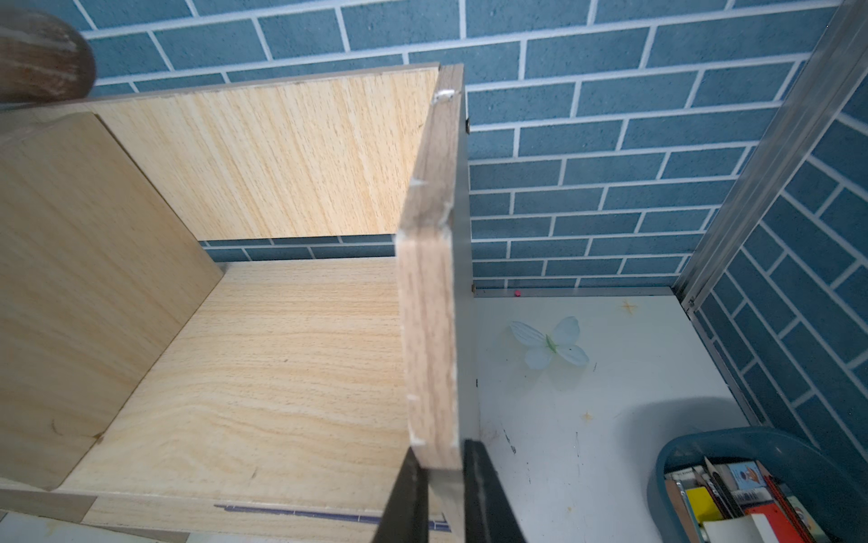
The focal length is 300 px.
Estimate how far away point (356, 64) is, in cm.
34.2
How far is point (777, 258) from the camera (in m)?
0.39
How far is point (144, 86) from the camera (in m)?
0.37
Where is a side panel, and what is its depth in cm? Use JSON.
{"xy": [430, 329], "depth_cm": 6.1}
